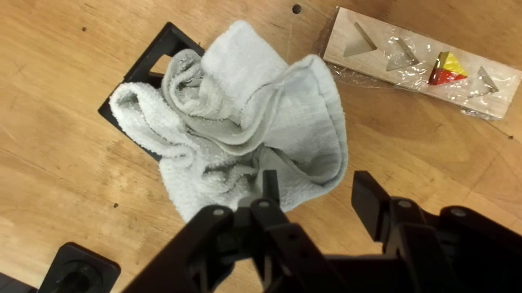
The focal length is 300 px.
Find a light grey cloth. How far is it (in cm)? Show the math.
Pixel: (242, 116)
Edges: (160, 171), (332, 79)
Size in pixels = √((332 - 160)² + (171 - 79)²) = 195 px
Actual size ≈ 12.4 cm
Depth = focal length · actual size / size in pixels = 300 · 12.4 / 195 = 19.1 cm
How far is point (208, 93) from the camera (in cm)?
19.2
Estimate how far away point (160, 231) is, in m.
0.363
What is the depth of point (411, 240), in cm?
9.4
